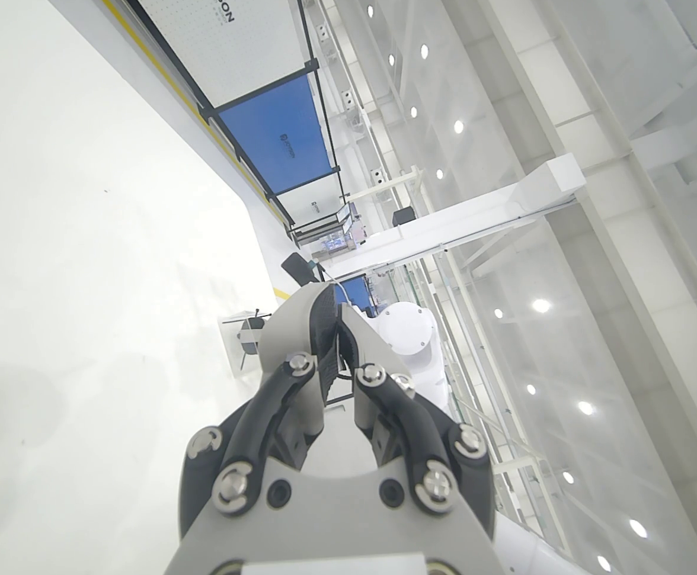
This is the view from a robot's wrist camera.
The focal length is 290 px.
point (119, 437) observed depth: 0.19 m
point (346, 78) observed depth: 5.52 m
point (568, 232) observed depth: 3.21 m
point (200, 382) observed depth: 0.30 m
